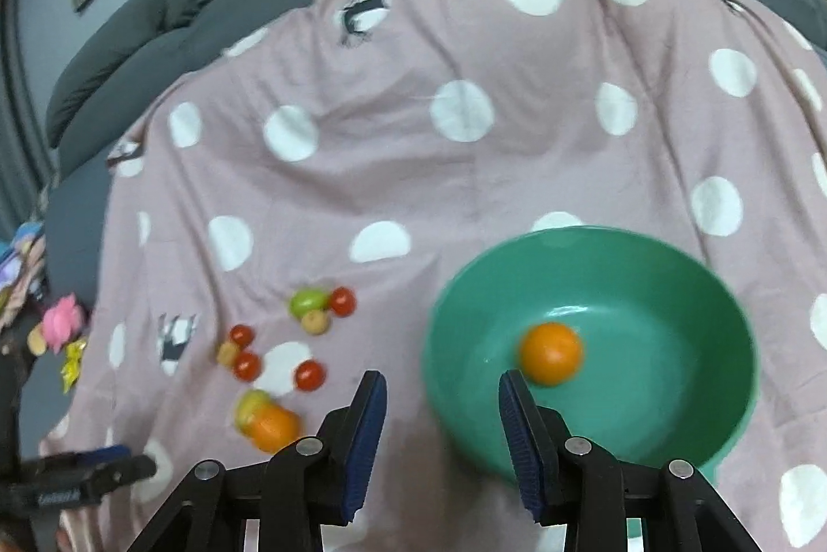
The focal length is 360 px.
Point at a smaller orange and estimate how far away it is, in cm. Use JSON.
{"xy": [549, 349], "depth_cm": 23.3}
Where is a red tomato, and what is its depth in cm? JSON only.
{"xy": [309, 375], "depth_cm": 28.1}
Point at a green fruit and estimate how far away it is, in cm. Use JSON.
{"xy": [309, 299], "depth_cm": 35.3}
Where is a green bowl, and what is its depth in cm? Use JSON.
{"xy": [664, 385], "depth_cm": 21.8}
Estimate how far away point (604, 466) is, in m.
0.064
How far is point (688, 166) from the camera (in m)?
0.322
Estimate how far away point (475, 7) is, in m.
0.301
